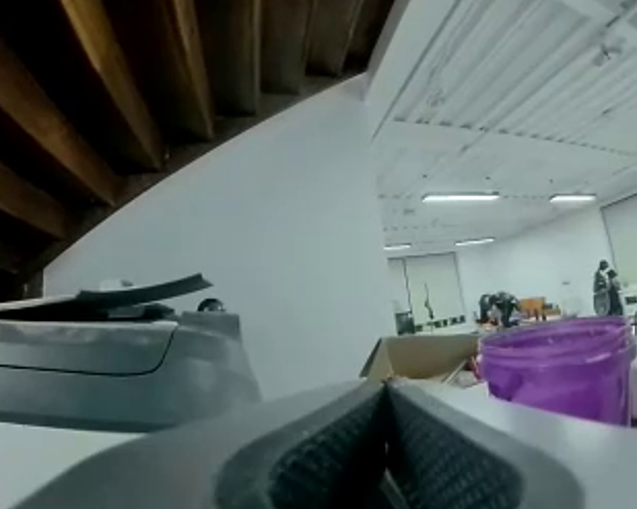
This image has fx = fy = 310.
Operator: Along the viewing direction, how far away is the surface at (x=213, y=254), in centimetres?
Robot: 148.4 cm or so.
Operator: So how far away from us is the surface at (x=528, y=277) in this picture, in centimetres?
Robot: 477.4 cm, roughly.
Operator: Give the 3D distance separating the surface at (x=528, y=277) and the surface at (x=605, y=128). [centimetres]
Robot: Somewhere around 307.9 cm.
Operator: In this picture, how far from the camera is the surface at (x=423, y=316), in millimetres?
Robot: Looks like 5028 mm.
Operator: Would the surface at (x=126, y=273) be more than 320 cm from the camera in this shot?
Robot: no
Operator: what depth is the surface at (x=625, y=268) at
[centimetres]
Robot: Maybe 379.3 cm.
